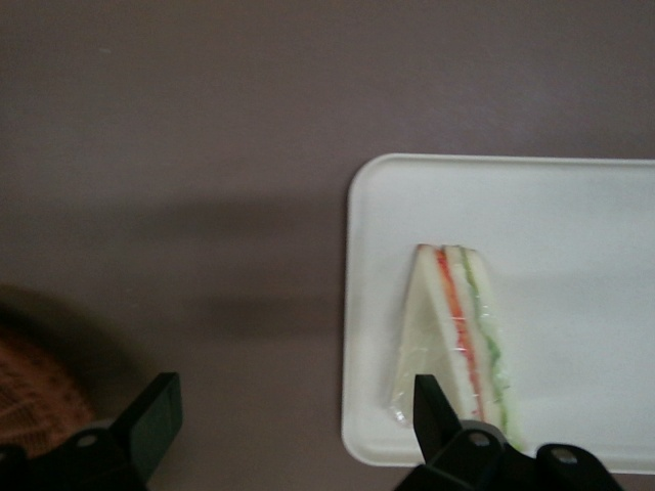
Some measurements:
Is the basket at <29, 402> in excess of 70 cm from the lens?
No
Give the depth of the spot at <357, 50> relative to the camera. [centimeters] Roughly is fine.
28 cm
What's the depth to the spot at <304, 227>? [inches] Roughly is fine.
12 in
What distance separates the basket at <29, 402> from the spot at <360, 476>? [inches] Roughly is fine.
11 in
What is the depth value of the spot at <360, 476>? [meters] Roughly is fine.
0.36 m
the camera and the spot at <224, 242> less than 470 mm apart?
Yes
